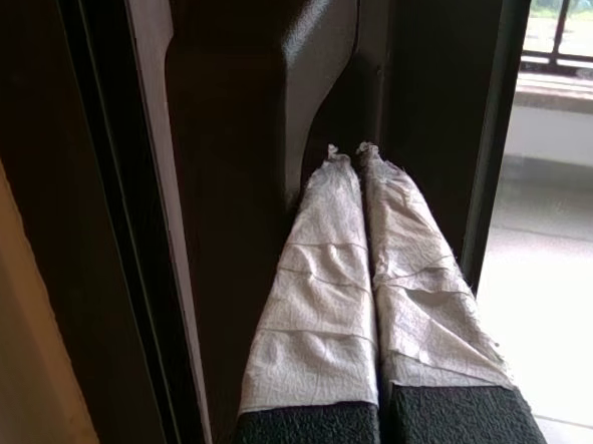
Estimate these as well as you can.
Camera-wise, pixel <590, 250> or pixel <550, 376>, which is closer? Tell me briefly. Pixel <550, 376> is nearer.
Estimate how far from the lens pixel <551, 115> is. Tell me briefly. That's 1.62 m.
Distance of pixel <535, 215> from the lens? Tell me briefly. It's roughly 1.67 m from the lens.
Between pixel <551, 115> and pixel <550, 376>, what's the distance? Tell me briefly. approx 0.67 m
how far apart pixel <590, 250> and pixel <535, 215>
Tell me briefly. Straight line: 0.16 m.
